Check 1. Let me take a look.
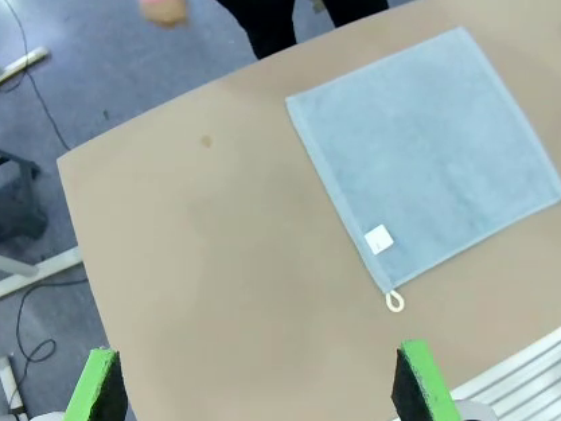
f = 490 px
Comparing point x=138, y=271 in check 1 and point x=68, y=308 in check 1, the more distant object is point x=68, y=308 in check 1.
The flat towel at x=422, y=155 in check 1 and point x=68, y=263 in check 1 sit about 138.9 centimeters from each other.
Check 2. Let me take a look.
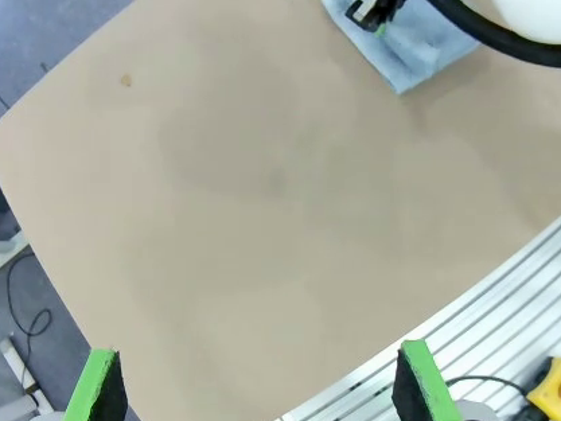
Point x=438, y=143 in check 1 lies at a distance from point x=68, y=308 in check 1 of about 144.2 centimeters.
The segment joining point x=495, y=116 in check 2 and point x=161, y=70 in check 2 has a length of 45.3 centimeters.
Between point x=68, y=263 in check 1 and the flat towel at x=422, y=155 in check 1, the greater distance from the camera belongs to point x=68, y=263 in check 1.
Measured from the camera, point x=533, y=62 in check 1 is 75.5 centimeters away.
